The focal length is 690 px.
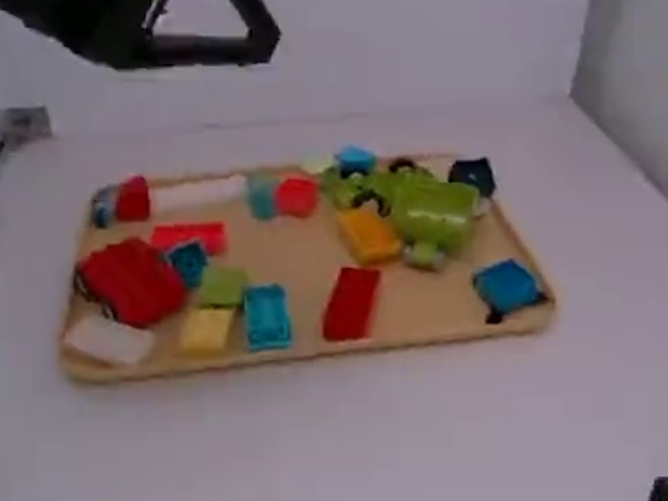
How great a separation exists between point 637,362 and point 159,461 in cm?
33.8

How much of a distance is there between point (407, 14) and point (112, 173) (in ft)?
1.202

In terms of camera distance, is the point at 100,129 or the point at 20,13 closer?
the point at 20,13

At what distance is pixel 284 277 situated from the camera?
0.565 meters

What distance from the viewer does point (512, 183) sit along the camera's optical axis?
689mm

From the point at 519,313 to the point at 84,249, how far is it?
0.376m

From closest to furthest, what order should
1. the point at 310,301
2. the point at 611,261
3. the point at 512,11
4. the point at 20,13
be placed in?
the point at 20,13 → the point at 310,301 → the point at 611,261 → the point at 512,11

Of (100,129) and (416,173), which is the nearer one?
(416,173)

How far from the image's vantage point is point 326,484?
1.346ft

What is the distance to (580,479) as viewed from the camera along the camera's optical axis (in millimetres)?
412

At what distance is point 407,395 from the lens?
1.530 ft

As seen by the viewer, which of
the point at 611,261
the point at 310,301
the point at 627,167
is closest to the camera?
the point at 310,301

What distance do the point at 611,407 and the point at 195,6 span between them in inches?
22.19

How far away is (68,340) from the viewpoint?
490 mm

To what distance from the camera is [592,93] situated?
2.737 ft

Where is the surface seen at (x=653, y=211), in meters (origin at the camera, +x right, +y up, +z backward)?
(0.299, 0.036, -0.646)

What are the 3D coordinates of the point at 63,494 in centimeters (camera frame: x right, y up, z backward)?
(-16.4, -14.8, -40.4)

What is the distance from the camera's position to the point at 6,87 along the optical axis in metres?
0.749

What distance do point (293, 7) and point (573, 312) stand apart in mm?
440

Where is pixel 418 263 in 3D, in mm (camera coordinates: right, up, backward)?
(69, -11, -567)

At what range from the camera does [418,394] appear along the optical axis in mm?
468

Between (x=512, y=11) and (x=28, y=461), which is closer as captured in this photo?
(x=28, y=461)

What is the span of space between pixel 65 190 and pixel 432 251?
382 mm
